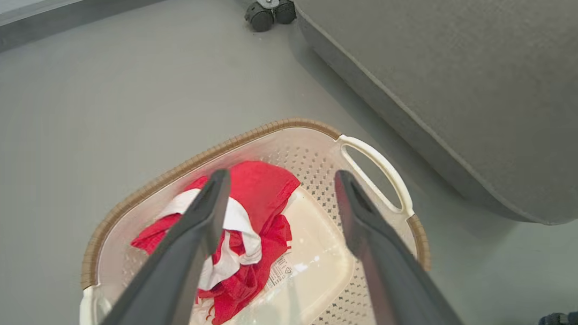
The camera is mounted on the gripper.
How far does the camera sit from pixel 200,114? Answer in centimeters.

47.8 centimeters, roughly.

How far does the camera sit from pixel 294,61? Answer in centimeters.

57.7 centimeters, roughly.

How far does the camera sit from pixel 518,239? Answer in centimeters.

46.0 centimeters, roughly.

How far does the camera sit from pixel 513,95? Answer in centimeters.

28.3 centimeters, roughly.

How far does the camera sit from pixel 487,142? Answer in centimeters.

32.9 centimeters, roughly.

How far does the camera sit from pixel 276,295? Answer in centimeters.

35.9 centimeters, roughly.

